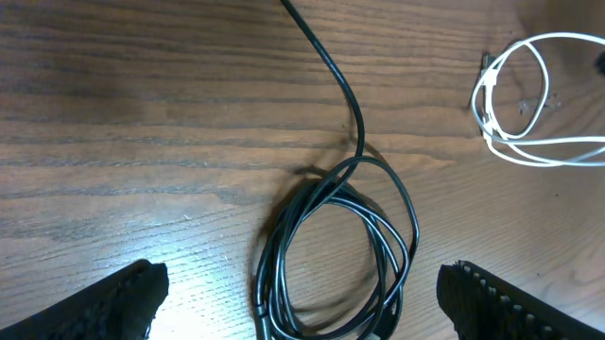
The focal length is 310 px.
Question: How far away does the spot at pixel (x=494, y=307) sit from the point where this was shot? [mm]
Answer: 77 mm.

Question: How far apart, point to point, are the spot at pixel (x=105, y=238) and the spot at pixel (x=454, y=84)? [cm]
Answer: 27.6 cm.

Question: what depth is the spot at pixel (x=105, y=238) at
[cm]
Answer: 15.6 cm.

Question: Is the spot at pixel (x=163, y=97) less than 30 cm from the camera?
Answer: Yes.

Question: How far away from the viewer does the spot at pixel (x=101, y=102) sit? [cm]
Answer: 14.8 cm.

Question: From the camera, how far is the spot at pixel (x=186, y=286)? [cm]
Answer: 17.7 cm.

